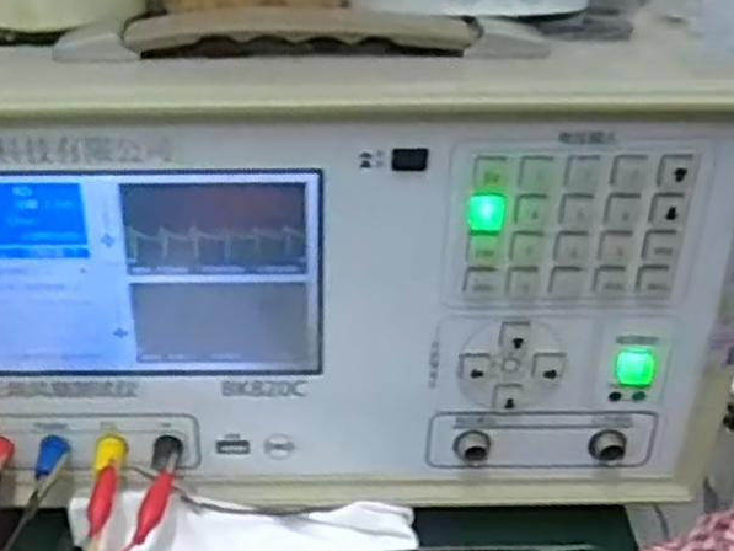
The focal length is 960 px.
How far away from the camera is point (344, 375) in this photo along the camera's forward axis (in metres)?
0.47

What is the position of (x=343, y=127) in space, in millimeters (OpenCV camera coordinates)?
(-9, -52, 348)

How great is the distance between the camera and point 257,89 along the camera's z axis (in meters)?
0.35

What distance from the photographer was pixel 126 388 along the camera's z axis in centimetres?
40.0

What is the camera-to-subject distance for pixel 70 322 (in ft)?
1.26

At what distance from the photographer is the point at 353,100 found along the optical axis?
34.3 centimetres

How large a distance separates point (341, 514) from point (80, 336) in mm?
137

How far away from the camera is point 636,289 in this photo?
38.5cm

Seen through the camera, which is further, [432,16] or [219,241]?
[432,16]

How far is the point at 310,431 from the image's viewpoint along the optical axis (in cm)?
48.7

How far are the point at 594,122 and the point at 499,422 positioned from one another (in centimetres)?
13.4

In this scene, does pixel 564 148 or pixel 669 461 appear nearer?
pixel 564 148

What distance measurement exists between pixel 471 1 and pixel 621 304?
0.453 ft

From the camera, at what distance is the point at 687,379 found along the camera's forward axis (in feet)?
1.34

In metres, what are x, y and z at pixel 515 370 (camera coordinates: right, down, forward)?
(0.061, 0.040, 0.404)

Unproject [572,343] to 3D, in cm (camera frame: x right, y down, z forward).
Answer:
(8.4, 2.9, 40.2)

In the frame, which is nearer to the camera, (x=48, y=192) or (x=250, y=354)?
(x=48, y=192)

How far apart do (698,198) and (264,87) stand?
6.49 inches

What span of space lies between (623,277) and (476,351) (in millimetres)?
65

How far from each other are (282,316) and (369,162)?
0.07 meters

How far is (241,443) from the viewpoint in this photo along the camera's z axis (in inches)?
16.34
